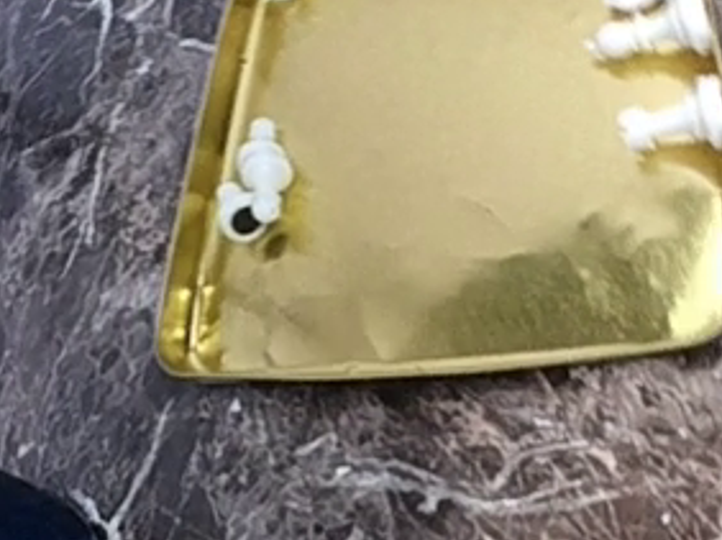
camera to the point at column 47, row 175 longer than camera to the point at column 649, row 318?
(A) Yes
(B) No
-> (A) Yes
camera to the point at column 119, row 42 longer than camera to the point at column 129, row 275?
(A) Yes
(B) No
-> (A) Yes
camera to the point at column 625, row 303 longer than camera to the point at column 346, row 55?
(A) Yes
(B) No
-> (B) No
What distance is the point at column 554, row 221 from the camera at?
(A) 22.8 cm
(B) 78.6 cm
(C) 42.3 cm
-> (A) 22.8 cm
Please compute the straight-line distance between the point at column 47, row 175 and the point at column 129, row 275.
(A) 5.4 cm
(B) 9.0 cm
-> (B) 9.0 cm
